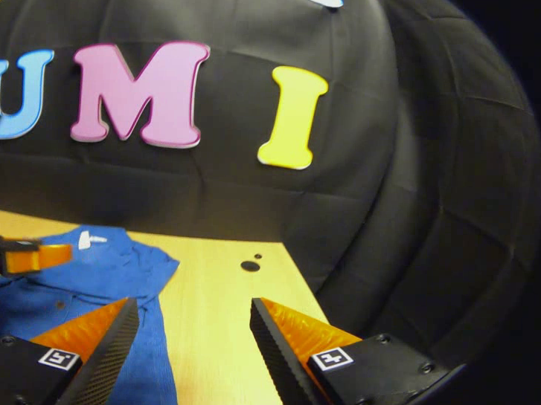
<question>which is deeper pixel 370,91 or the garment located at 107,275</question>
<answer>pixel 370,91</answer>
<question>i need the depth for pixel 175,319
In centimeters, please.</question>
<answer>36.9 cm</answer>
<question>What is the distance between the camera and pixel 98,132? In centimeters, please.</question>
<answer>45.3 cm</answer>
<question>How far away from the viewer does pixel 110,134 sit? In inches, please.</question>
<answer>18.5 in</answer>
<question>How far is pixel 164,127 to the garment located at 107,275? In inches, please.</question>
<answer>16.7 in</answer>
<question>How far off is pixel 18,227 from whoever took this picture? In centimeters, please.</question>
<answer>40.9 cm</answer>
